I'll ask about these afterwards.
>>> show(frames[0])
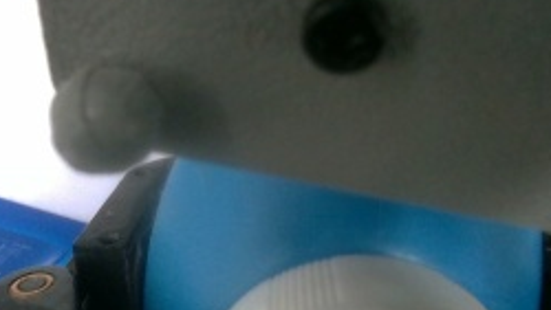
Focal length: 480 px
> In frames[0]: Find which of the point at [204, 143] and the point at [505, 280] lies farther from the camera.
the point at [505, 280]
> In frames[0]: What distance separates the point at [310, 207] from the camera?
~7.0 cm
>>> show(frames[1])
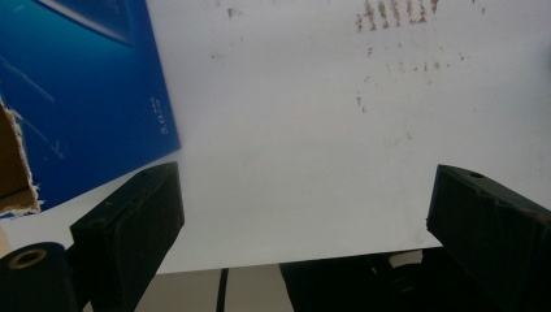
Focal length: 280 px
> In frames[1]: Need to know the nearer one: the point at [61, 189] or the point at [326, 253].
the point at [61, 189]
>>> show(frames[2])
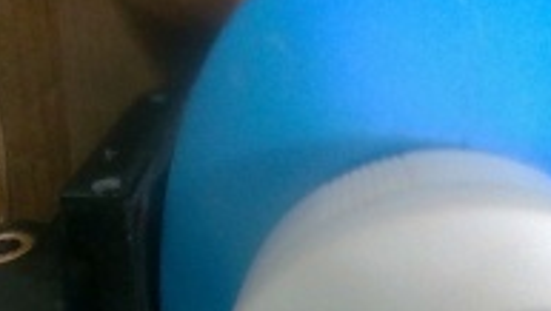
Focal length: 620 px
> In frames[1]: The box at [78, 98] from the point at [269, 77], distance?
~15.7 cm
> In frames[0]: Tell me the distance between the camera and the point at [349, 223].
~6.9 cm
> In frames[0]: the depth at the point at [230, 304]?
~7.0 cm
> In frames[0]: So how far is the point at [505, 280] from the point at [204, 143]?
~5.3 cm
